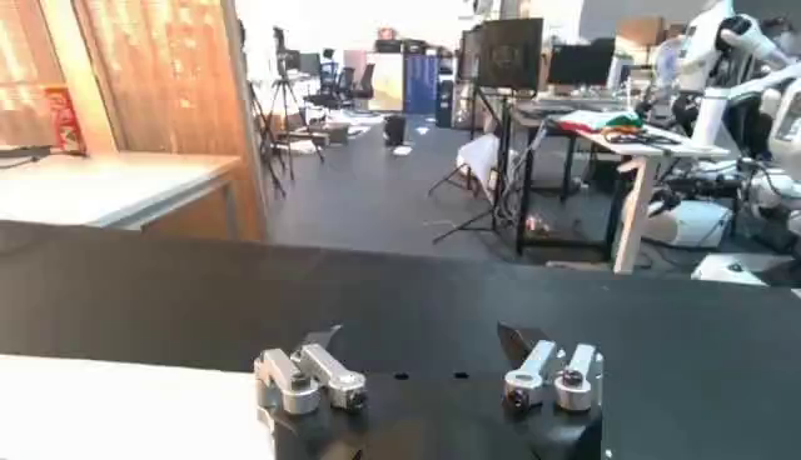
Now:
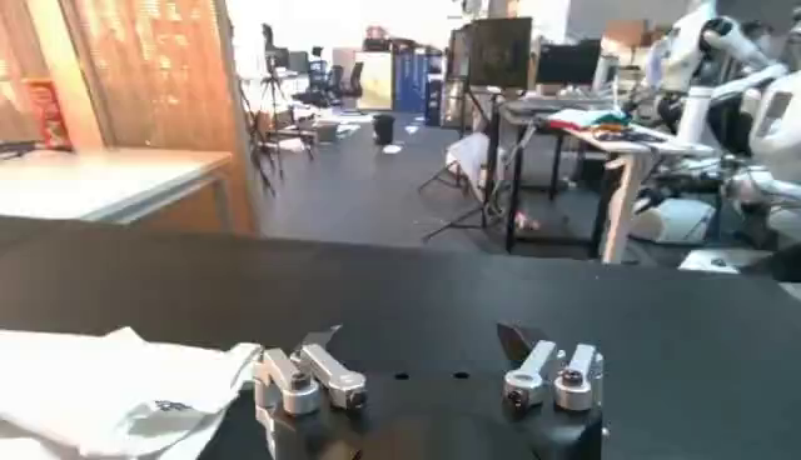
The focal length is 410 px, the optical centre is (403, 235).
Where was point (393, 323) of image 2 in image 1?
[396, 334]
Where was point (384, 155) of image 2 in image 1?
[395, 157]
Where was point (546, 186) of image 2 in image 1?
[557, 188]
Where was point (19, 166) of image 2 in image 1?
[33, 171]
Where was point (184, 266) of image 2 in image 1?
[189, 274]
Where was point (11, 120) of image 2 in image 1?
[28, 125]
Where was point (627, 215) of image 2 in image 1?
[640, 219]
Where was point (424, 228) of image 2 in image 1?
[434, 230]
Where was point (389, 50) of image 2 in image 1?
[400, 51]
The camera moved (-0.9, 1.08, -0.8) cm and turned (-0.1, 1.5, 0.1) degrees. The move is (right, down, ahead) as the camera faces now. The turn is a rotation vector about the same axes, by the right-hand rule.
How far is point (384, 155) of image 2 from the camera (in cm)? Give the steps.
Same point in image 1: (395, 157)
Lens distortion: small
Corrected for the turn = (395, 157) rotated by (0.1, -1.5, -0.1) degrees = (384, 156)
Disparity in y = 156 - 155 = 1 px, too small to triangulate
Depth by eye ≈ 489.6 cm
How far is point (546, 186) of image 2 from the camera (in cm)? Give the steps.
Same point in image 1: (557, 188)
Lens distortion: small
Corrected for the turn = (557, 188) rotated by (0.1, -1.5, -0.1) degrees = (545, 187)
Disparity in x = 545 - 546 = -1 px, too small to triangulate
Depth by eye ≈ 366.6 cm
